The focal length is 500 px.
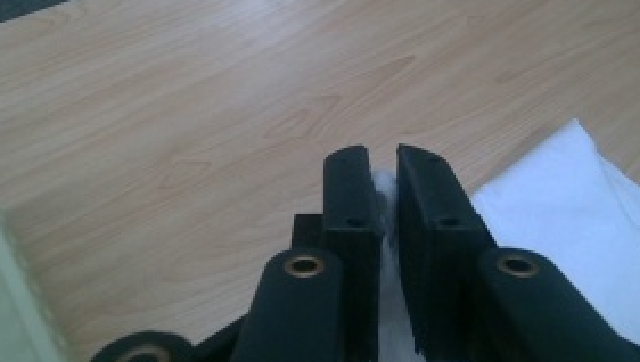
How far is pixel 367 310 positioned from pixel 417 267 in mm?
11

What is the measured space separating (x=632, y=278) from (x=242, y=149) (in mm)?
238

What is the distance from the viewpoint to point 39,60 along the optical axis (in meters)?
0.331

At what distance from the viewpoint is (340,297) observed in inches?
2.68

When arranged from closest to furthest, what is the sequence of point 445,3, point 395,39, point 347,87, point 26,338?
1. point 26,338
2. point 347,87
3. point 395,39
4. point 445,3

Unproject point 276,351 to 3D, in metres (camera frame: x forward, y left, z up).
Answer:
(0.058, 0.005, -0.020)

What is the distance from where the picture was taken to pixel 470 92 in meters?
0.346

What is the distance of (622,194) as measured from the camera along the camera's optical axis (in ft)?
1.001

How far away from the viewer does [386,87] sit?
1.123 ft

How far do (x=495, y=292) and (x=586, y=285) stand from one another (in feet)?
0.795

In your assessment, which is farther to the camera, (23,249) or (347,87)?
(347,87)

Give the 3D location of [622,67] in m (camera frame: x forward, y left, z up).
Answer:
(0.375, -0.237, 0.089)

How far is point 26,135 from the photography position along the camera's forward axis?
0.977 feet

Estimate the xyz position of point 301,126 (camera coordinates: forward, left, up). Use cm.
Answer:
(31.8, 1.1, 3.5)

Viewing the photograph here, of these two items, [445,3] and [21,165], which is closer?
[21,165]

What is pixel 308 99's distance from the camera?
331 mm

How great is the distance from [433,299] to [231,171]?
0.227 m

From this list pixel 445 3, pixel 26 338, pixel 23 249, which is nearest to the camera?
pixel 26 338

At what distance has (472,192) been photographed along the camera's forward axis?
0.300 meters

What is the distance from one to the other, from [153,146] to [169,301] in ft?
0.323

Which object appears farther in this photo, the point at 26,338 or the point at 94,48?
the point at 94,48

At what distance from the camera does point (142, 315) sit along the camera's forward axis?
0.245m

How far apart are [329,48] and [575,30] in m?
0.208
